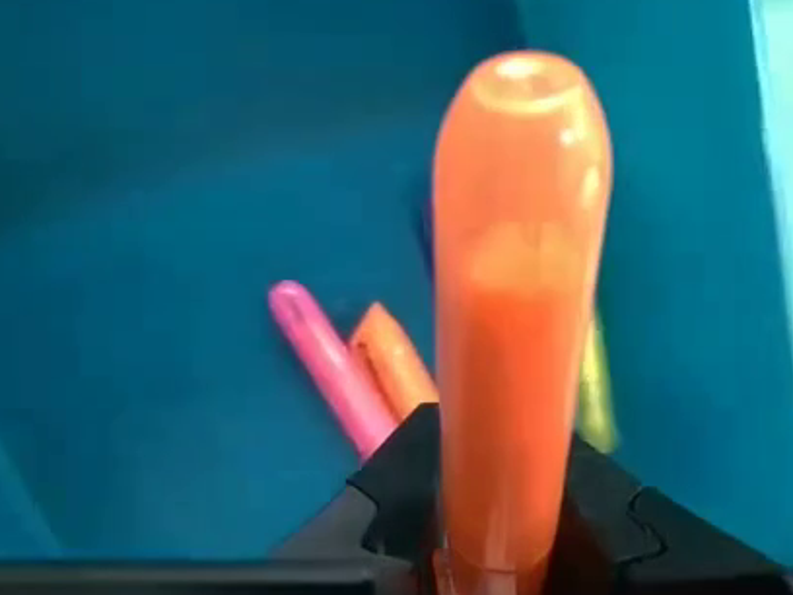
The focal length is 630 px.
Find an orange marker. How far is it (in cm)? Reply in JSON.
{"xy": [521, 170], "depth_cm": 4.7}
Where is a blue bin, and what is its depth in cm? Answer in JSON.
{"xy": [115, 146], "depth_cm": 14.6}
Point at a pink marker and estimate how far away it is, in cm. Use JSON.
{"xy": [356, 403], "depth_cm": 16.8}
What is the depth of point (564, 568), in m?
0.075
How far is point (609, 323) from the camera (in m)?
0.201
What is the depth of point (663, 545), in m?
0.062
